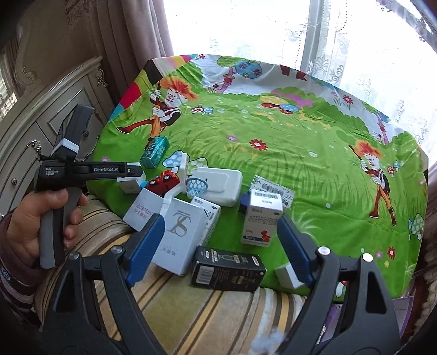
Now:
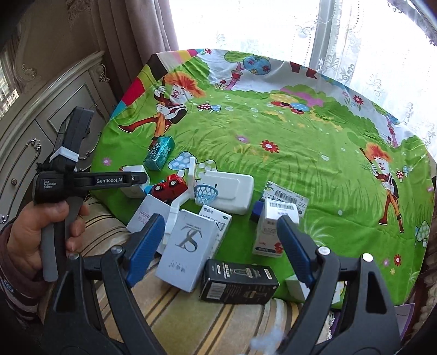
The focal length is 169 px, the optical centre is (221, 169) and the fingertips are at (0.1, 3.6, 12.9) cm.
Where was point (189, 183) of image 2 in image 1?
[181, 177]
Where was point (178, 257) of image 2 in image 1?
[169, 242]
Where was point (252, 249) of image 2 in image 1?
[241, 238]
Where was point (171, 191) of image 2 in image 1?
[164, 186]
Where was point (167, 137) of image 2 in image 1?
[162, 137]
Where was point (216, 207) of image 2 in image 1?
[206, 199]
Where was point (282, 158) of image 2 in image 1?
[270, 155]
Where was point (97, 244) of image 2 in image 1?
[95, 235]
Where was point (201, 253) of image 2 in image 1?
[190, 237]
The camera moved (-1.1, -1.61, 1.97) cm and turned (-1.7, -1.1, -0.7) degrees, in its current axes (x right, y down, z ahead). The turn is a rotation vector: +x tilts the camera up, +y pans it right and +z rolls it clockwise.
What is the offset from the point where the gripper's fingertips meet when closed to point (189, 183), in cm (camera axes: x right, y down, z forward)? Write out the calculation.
Match in image 1: (181, 177)
Lens distortion: small
With the camera's turn undone = (181, 177) rotated by (1.7, 1.1, 0.7) degrees = (184, 171)
Parallax in y = 171 - 183 = -12 px
Pixels from centre = 171 - 169 = 2 px
Depth = (focal length * move down - pixels from centre * move ahead) / parallax = (169 * (-1.61) - 2 * 1.97) / (-12) = (-272.09 - 3.94) / (-12) = -276.03 / (-12) = 23.0 cm
Right of the camera = (x - centre x) * depth / focal length = (189 - 221) * 23.0 / 169 = -4.4 cm
Down from the camera = (y - centre y) * depth / focal length = (183 - 169) * 23.0 / 169 = 1.9 cm
Offset = (right, down, depth) - fingertips = (-4.4, 1.9, 23.0) - (0.1, 3.6, 12.9) = (-4.5, -1.7, 10.1) cm
Would the fingertips close on that exact spot? no
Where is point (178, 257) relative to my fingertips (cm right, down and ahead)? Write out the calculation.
Match in image 1: (169, 242)
Lens distortion: too large to triangulate
Depth: about 15.2 cm
Right of the camera: about -4.4 cm
Down from the camera: about 9.1 cm
Offset = (right, down, depth) - fingertips = (-4.4, 9.1, 15.2) - (0.1, 3.6, 12.9) = (-4.5, 5.5, 2.3) cm
Would the fingertips close on that exact spot? no
